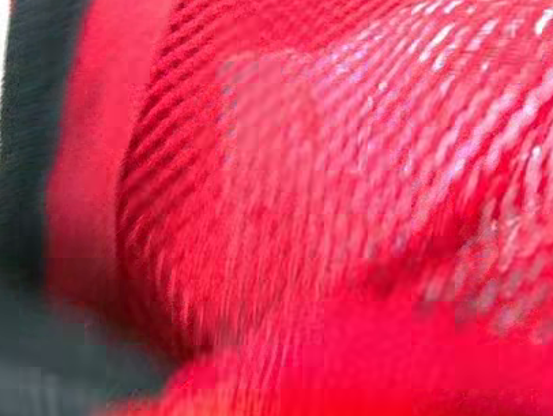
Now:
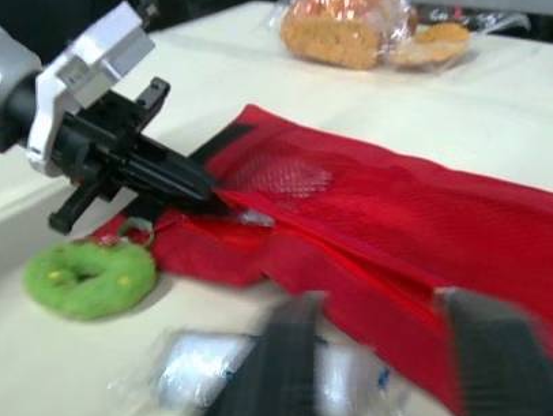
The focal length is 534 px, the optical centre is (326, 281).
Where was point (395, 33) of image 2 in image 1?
out of view
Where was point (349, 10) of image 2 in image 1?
out of view
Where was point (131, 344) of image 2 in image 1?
out of view
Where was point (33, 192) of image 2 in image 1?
out of view
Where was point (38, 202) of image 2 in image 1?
out of view
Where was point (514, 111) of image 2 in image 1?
out of view
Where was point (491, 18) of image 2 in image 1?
out of view
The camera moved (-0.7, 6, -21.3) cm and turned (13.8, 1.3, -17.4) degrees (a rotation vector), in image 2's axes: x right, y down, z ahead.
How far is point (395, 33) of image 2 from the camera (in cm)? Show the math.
Match in image 1: out of view, so can't triangulate
Depth ≈ 56.5 cm
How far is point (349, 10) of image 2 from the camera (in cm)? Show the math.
Match in image 1: out of view, so can't triangulate
Depth ≈ 56.8 cm
